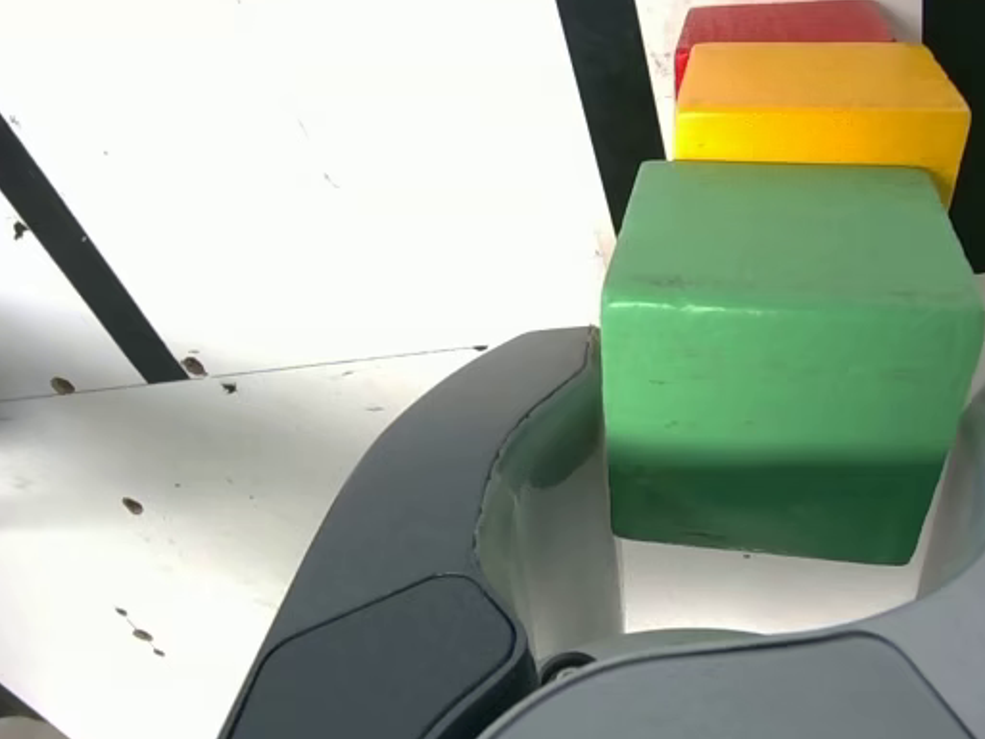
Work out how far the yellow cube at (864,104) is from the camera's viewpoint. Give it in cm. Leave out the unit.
10.2
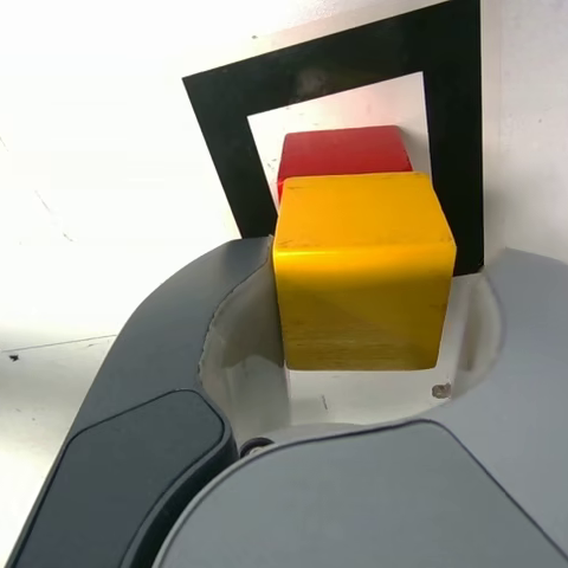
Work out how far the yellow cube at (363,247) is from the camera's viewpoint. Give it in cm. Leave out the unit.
9.9
